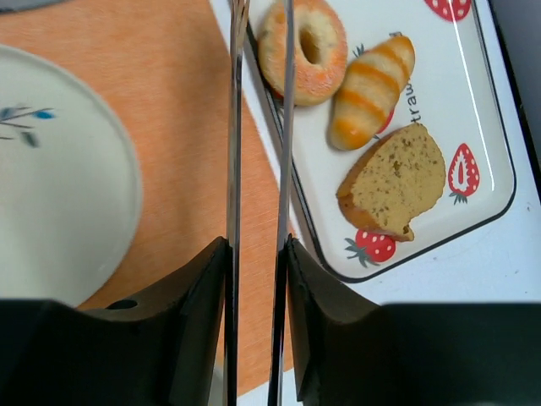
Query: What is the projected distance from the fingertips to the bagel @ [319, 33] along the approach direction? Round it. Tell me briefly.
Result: Close to 21 centimetres.
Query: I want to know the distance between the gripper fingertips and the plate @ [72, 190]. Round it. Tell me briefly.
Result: roughly 18 centimetres
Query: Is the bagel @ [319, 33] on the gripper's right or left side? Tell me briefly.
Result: The answer is right.
